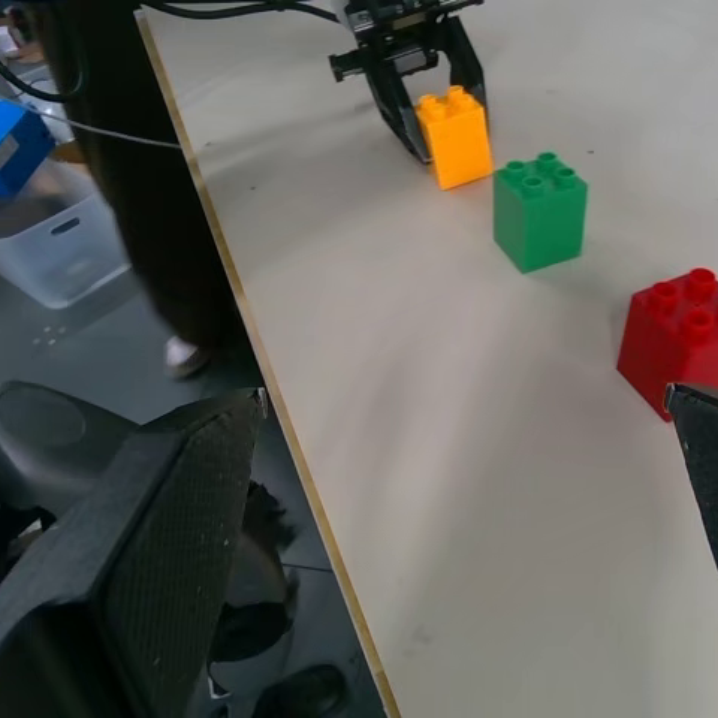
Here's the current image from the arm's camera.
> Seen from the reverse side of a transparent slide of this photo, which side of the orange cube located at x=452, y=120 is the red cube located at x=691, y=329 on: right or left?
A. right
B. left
B
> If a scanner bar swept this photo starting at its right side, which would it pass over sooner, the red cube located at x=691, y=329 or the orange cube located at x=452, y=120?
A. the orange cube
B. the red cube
B
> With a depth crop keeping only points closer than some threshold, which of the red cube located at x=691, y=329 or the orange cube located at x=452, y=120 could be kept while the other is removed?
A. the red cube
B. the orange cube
A
